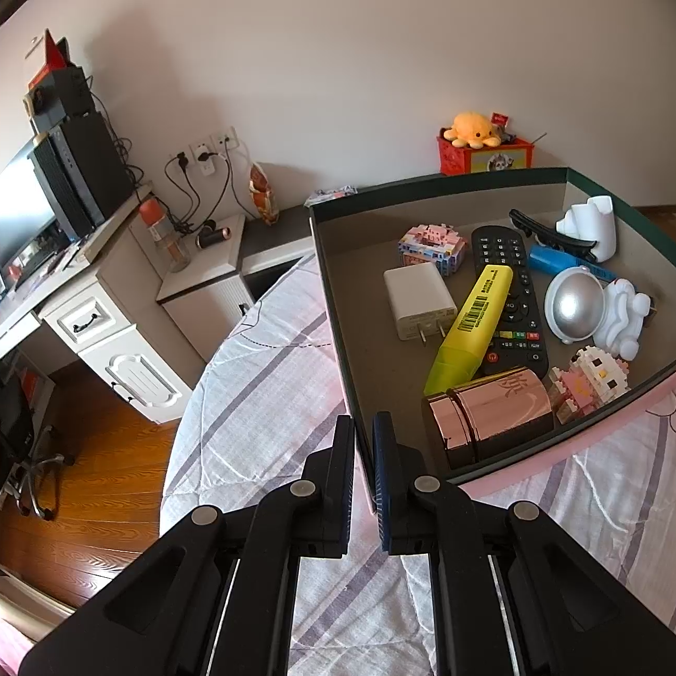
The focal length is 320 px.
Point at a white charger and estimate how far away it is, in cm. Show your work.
Location: (417, 299)
Opposite edges: (391, 310), (450, 295)
Size in pixels = √((450 − 391)² + (310 − 295)²) = 61 px
Actual size ≈ 3.9 cm
Distance = focal length × actual size / size in pixels = 320 × 3.9 / 61 = 20.5 cm
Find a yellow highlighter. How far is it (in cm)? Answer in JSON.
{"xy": [477, 317], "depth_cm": 17.7}
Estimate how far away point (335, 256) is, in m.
0.27
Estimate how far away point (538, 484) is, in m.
0.13
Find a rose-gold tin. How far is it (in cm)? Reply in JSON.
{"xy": [492, 416], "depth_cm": 11.8}
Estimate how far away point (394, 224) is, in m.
0.27
